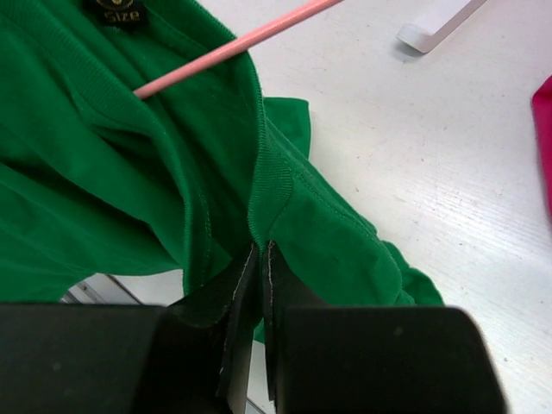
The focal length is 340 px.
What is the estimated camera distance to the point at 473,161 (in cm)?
29.2

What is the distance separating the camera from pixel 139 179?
13.6cm

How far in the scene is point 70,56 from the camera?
10.8cm

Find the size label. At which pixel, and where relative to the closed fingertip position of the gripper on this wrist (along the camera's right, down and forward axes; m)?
[122,12], offset (-0.046, -0.084, -0.036)

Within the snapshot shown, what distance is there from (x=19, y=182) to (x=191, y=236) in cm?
7.0

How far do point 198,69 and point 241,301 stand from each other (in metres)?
0.080

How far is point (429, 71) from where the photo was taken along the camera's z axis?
0.337 meters

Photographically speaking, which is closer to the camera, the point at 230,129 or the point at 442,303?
the point at 230,129

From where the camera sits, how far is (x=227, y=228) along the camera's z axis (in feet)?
0.513

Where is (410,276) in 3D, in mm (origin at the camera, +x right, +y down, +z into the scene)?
(103, 49, 258)

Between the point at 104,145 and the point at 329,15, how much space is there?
37.1cm

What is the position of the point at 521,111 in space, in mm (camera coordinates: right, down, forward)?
(217, -89, 296)

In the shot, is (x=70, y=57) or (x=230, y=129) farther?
(x=230, y=129)

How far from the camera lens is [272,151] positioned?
4.84 inches

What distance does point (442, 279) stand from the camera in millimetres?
265

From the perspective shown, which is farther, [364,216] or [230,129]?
[364,216]

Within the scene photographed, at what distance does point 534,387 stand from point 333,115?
10.87 inches

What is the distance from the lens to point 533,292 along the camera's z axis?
245mm
